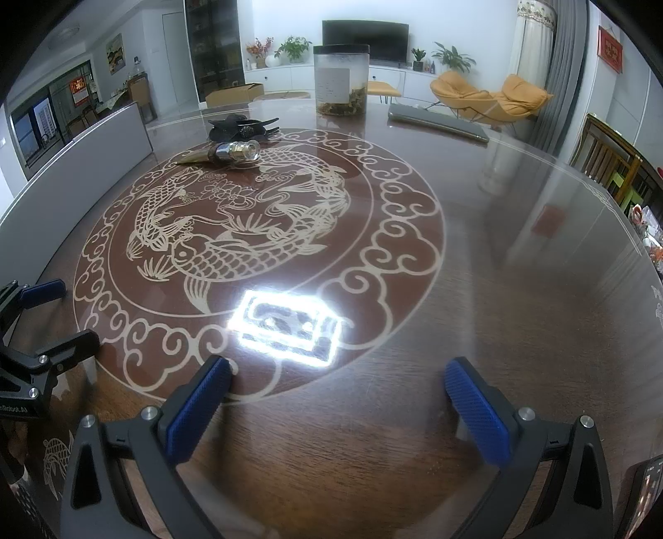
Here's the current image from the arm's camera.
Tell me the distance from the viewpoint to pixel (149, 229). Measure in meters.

Approx. 0.191 m.

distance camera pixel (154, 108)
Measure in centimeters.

Approx. 267.3 cm.

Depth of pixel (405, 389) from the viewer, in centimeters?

Approx. 11.4 cm.

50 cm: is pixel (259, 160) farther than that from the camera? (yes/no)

No.

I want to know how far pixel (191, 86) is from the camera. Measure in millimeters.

Approx. 2762 mm.

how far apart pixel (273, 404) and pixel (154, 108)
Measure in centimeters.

Approx. 493.3 cm.

